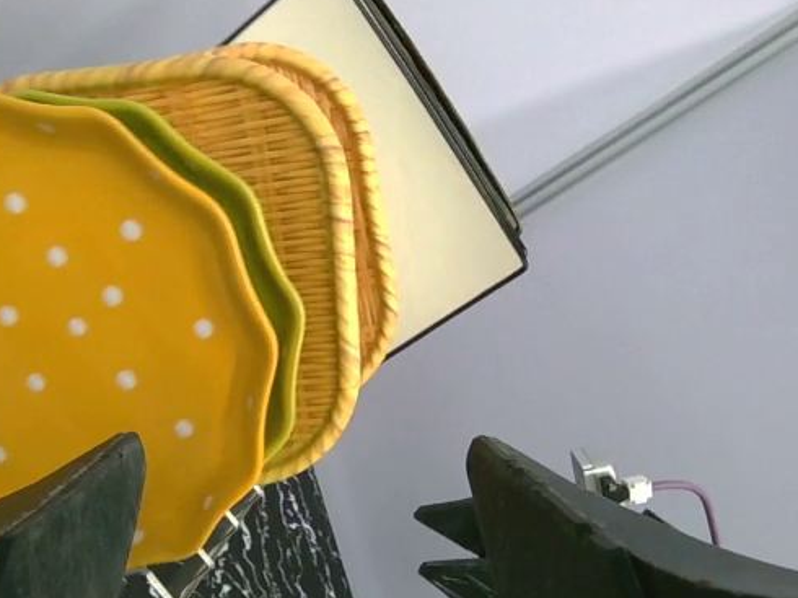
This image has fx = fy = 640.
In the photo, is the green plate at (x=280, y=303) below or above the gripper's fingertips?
Above
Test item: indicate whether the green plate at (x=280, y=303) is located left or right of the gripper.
left
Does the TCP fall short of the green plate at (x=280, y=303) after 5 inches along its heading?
No
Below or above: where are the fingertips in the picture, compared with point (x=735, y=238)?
Below
